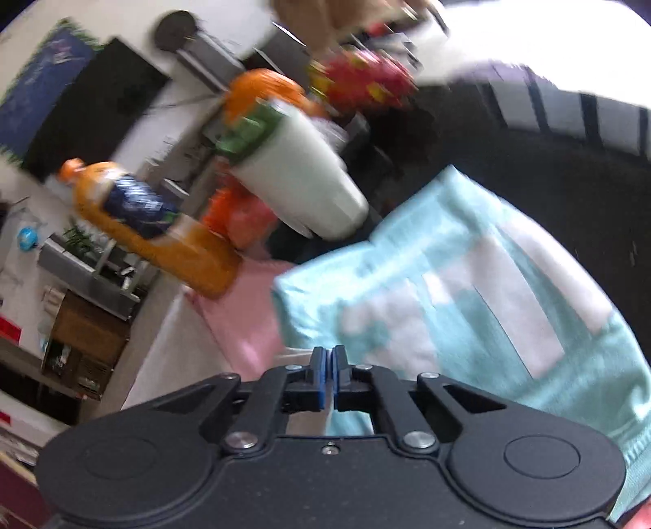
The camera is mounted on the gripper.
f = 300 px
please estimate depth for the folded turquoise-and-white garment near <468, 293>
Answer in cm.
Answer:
13 cm
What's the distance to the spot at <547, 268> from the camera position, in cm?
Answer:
11 cm
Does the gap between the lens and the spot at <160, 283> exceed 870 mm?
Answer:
Yes
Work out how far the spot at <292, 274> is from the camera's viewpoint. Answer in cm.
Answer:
21 cm
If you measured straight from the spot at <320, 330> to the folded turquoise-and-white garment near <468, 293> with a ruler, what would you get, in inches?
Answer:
3 in
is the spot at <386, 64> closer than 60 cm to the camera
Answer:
Yes
